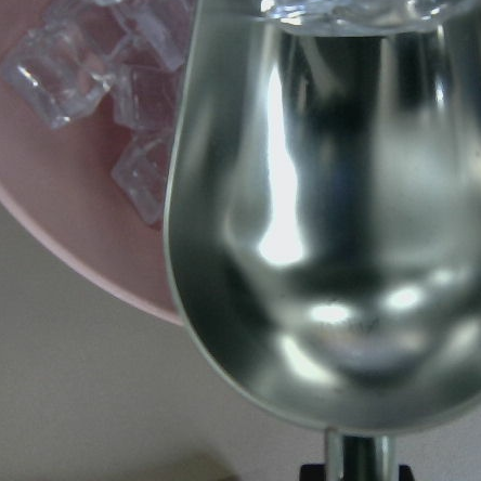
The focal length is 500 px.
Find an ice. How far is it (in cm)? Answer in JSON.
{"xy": [141, 169], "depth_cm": 17.2}
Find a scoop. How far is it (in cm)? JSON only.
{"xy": [369, 218], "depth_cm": 14.6}
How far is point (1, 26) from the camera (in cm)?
15.8
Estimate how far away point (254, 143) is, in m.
0.149
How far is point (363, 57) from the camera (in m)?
0.149
